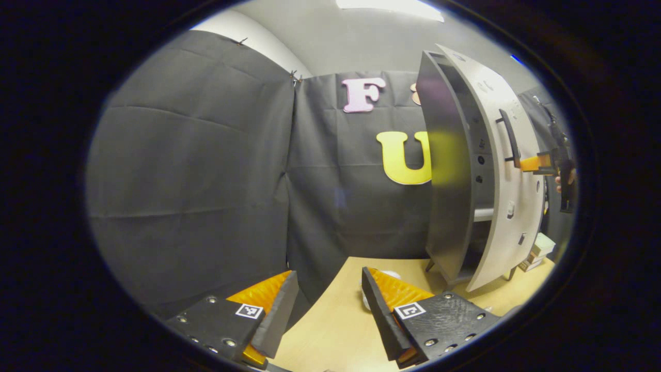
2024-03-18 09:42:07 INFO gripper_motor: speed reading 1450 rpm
At what distance from the camera does the spot at pixel 274,265 appear?
84.8cm or so.
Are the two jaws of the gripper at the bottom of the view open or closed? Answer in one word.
Open
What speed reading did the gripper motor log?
1450 rpm
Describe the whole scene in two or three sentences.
A fisheye view shows two black and orange gripper jaws with square printed markers above a light wooden table. A grey and white cabinet with a black handle stands on the right, and a second orange-tipped gripper is near that handle. Dark cloth covers the walls behind, with a pink letter F and a yellow letter U on it.
